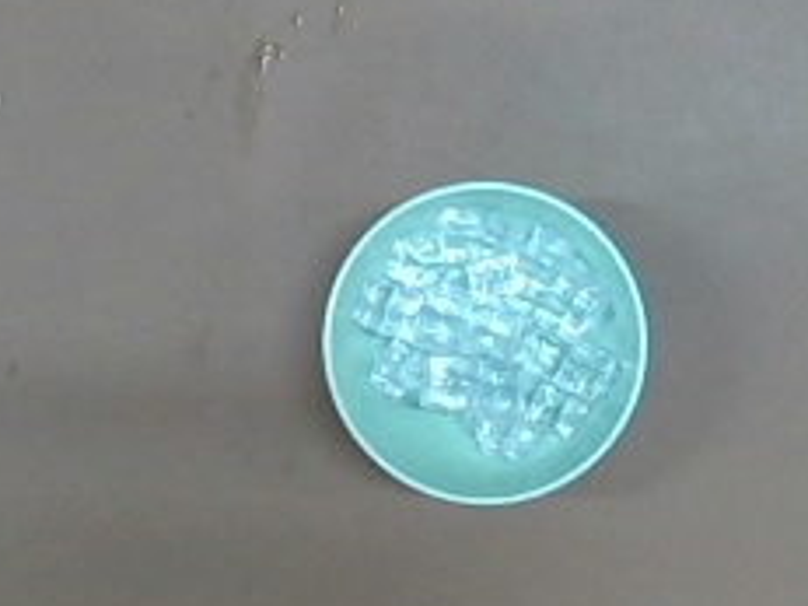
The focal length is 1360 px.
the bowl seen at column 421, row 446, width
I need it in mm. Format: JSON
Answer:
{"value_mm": 137}
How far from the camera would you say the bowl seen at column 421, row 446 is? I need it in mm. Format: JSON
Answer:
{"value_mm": 592}
